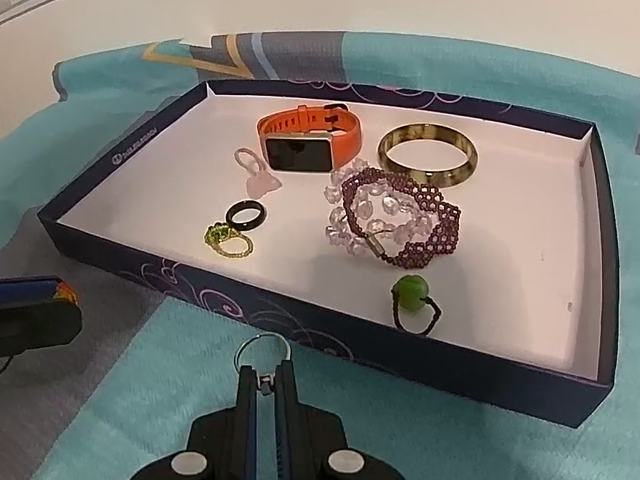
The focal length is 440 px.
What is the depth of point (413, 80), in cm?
31.6
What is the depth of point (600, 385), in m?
0.10
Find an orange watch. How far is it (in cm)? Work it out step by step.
Pixel: (308, 138)
Opposite edges: (260, 140), (362, 137)
Size in the image = sqrt((362 - 260)**2 + (140 - 137)**2) = 102 px
Real size ~ 6.3 cm
Distance = focal length * real size / size in the image = 440 * 6.3 / 102 = 27.2 cm
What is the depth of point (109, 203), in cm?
28.1
